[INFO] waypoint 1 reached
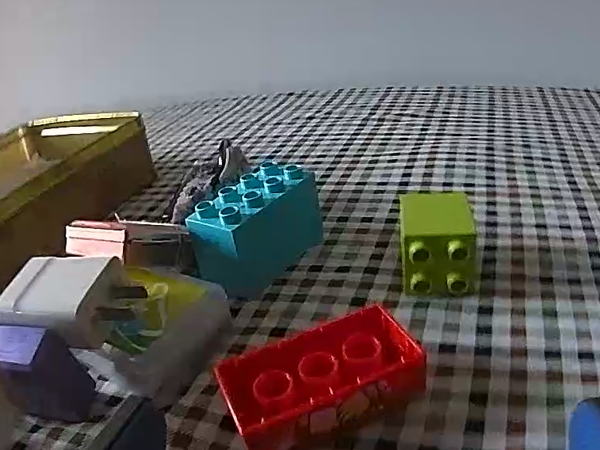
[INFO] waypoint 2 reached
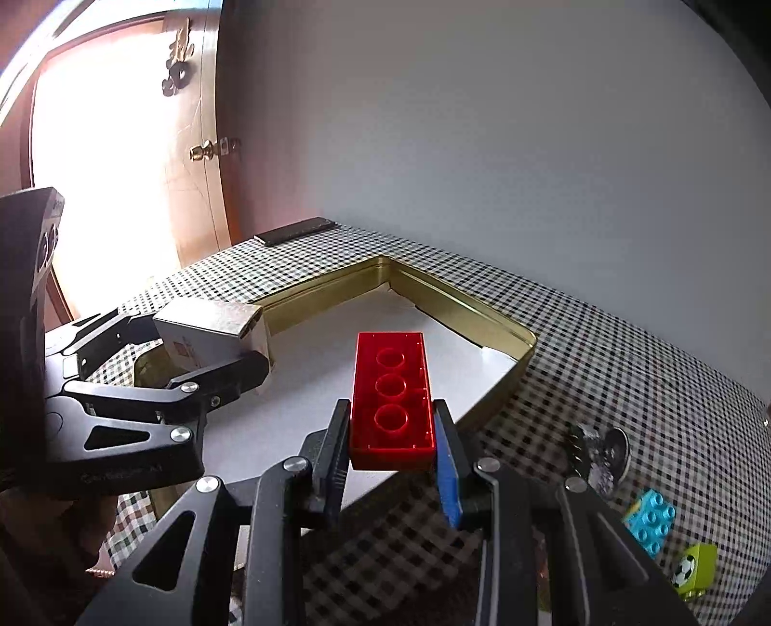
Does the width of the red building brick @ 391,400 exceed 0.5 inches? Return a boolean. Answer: True
